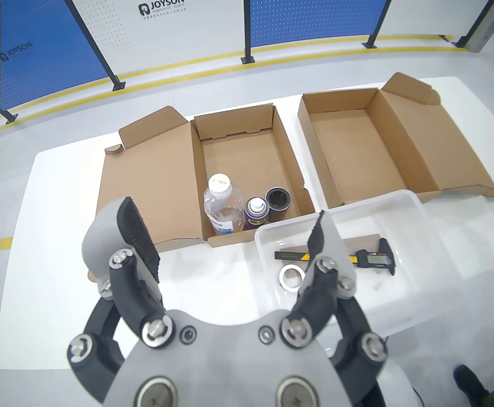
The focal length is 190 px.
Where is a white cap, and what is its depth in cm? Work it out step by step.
Pixel: (220, 185)
Edges: (220, 173), (220, 198)
Span in pixels = 198 - 173 = 25 px
Real span ≈ 3.4 cm
Depth = focal length * real span / span in pixels = 190 * 3.4 / 25 = 25.8 cm
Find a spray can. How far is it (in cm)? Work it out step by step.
Pixel: (256, 207)
Edges: (244, 213), (268, 213)
Span in pixels = 268 - 244 = 24 px
Real span ≈ 4.2 cm
Depth = focal length * real span / span in pixels = 190 * 4.2 / 24 = 33.2 cm
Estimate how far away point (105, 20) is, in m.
1.503
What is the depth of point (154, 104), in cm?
182.9
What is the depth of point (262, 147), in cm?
49.1
